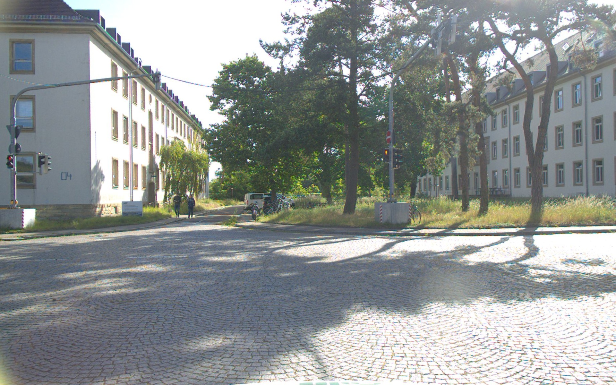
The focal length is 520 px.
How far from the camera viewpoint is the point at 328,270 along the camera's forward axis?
1068cm

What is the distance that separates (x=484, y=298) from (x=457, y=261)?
13.8 ft

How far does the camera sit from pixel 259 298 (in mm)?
7717

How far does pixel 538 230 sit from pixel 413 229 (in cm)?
494

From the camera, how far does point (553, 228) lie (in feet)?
68.2

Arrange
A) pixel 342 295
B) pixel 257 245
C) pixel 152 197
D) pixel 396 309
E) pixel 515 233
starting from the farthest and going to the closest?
pixel 152 197, pixel 515 233, pixel 257 245, pixel 342 295, pixel 396 309

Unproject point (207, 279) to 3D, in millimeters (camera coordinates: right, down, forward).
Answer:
(-1910, 1568, 9400)

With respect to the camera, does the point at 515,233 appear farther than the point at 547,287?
Yes

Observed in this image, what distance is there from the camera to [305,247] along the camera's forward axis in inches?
597

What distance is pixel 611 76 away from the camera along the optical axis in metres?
43.2

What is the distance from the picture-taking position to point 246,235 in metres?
20.4

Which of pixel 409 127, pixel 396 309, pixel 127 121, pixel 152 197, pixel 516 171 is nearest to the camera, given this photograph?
pixel 396 309

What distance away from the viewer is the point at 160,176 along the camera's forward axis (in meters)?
54.7

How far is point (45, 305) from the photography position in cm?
747

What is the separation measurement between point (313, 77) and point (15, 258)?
697 inches

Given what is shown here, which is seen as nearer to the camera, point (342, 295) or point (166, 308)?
point (166, 308)

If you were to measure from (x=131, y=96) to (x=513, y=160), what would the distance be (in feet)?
140

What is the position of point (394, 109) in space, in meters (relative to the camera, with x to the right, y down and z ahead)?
(4.12, -3.86, 26.17)

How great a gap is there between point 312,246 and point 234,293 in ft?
24.0

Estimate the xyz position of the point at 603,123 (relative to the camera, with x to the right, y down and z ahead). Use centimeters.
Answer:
(2483, -540, 4438)

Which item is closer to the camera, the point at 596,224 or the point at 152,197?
the point at 596,224

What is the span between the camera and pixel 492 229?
21610mm

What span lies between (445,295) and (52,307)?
18.8ft
